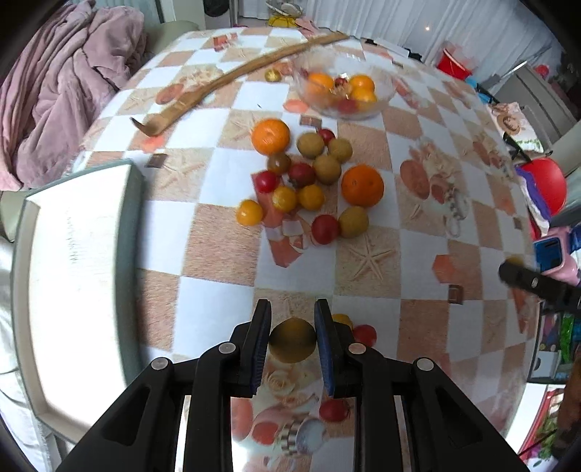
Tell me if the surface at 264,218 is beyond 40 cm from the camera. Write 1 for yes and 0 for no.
0
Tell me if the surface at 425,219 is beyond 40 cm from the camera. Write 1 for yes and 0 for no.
0
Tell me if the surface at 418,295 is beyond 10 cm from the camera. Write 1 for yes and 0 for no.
1
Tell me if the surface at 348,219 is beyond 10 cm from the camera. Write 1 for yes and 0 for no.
1
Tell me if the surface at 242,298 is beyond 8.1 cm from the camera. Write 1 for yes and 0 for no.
1
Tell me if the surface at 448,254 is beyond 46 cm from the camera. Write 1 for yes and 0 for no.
0
